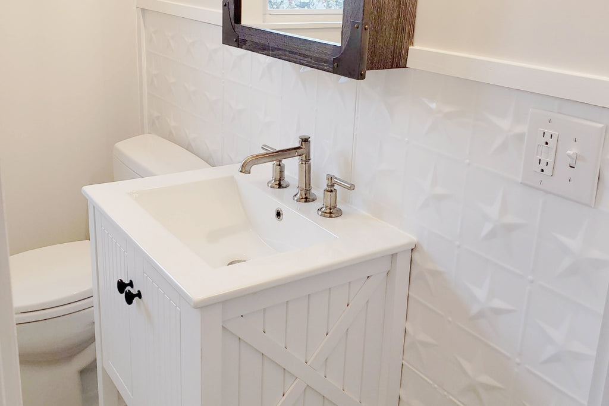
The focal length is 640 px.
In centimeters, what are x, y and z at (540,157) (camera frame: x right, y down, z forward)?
(36, -7, 98)

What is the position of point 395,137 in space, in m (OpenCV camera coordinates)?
(0.18, -0.13, 1.26)

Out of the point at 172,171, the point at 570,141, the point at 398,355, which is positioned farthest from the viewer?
the point at 172,171

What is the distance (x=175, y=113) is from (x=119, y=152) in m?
0.22

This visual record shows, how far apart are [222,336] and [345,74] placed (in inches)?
20.0

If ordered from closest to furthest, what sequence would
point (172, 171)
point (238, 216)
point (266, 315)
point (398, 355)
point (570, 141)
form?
point (570, 141) → point (266, 315) → point (398, 355) → point (238, 216) → point (172, 171)

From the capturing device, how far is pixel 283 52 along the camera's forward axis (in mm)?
1305

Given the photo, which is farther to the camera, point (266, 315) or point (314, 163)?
point (314, 163)

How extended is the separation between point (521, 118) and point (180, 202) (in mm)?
827

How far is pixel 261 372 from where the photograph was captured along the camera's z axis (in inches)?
46.1

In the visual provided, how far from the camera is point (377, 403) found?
54.0 inches

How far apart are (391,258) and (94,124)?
4.55 ft

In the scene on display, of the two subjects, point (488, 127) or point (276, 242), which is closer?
point (488, 127)

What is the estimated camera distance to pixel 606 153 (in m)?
0.90

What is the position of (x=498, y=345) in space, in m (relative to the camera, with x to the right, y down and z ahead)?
(0.34, 0.25, 1.12)

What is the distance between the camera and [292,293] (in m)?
1.15

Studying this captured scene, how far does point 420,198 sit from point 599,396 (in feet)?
1.56

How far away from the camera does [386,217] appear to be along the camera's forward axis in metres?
1.33

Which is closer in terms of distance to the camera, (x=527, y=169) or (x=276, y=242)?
(x=527, y=169)

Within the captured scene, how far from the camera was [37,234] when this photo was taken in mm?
2234

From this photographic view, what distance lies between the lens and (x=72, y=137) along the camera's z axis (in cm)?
221

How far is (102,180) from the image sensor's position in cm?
232

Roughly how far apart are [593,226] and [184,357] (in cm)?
70
